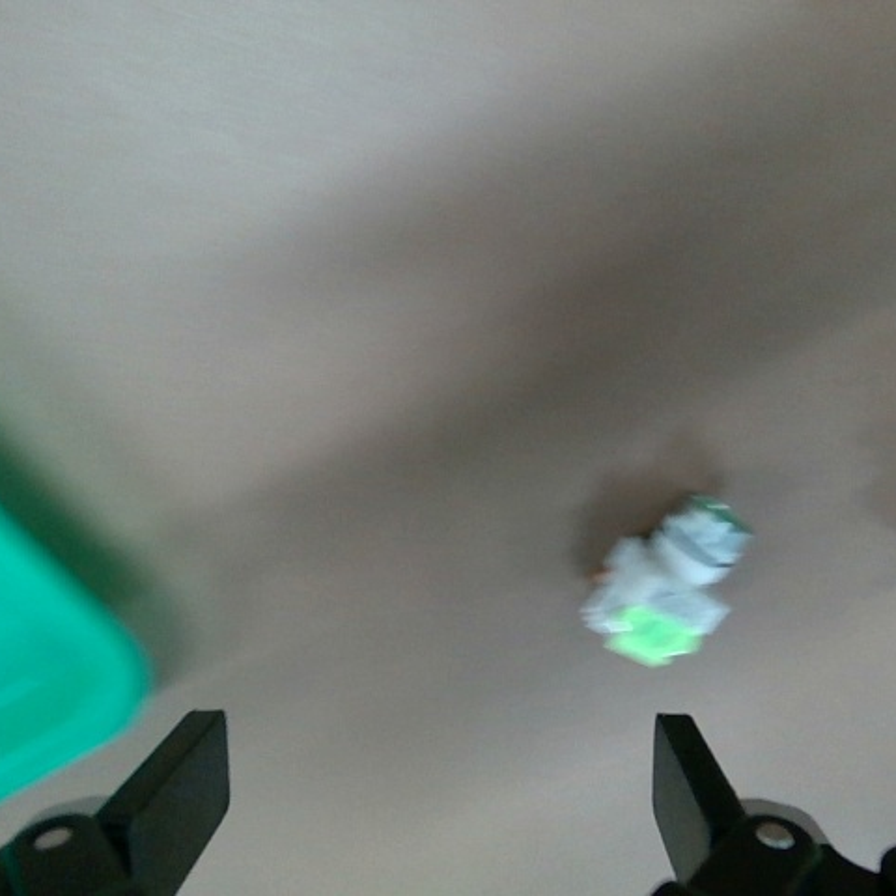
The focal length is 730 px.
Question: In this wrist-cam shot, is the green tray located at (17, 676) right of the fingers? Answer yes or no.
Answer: no

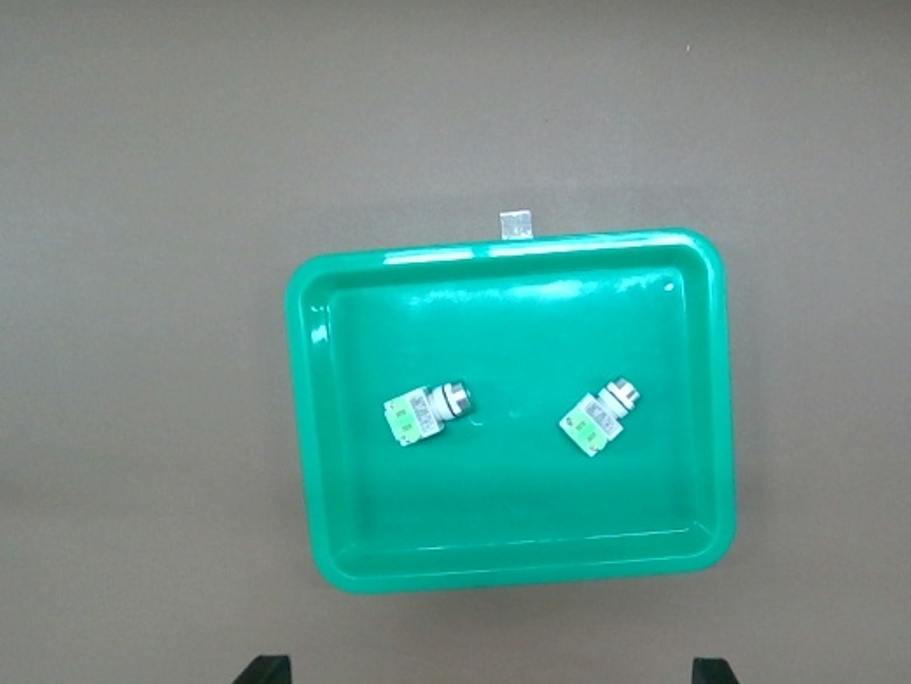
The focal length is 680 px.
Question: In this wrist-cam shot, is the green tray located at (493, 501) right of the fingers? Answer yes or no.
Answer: no

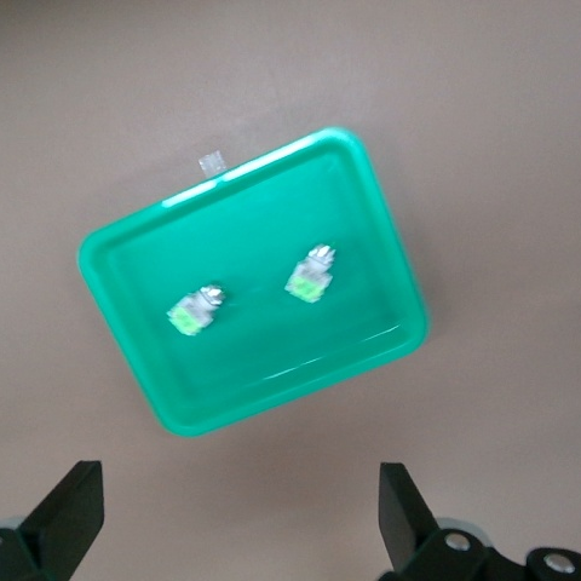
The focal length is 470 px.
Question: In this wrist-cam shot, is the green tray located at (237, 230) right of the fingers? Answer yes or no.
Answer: no

